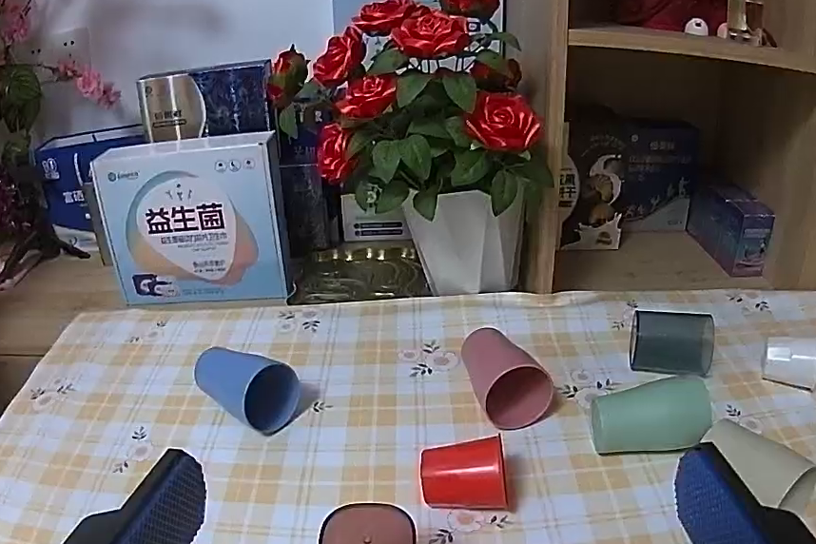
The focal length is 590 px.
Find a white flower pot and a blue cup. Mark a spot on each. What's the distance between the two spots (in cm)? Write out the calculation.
White flower pot: pixel (469, 248), depth ≈ 72.0 cm
Blue cup: pixel (258, 390), depth ≈ 55.4 cm
Difference in the image plane ≈ 26.2 cm
Depth difference = 72.0 − 55.4 = 16.6 cm
Straight-line distance = √(difference in the image plane² + depth difference²) = √(26.2² + 16.6²) = 31.0 cm
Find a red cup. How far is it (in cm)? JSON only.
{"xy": [458, 476], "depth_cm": 43.5}
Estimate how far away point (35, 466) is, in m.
0.472
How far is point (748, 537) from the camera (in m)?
0.081
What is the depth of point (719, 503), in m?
0.093
